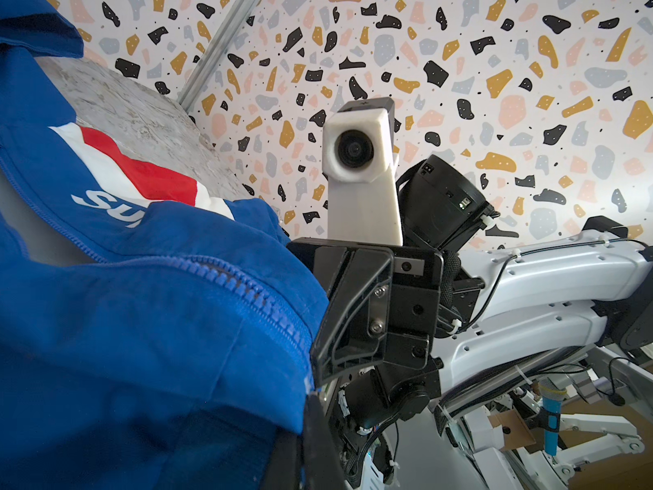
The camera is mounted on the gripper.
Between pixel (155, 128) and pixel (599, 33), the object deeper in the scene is pixel (599, 33).
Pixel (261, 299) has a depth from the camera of 8.8 cm.
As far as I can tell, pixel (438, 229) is 23.5 cm from the camera.
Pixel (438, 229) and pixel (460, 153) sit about 51.8 cm from each other.
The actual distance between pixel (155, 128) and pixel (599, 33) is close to 88.3 cm.
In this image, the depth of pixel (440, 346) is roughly 35.3 cm.
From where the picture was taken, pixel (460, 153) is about 67.2 cm away.
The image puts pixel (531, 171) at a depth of 64.9 cm.
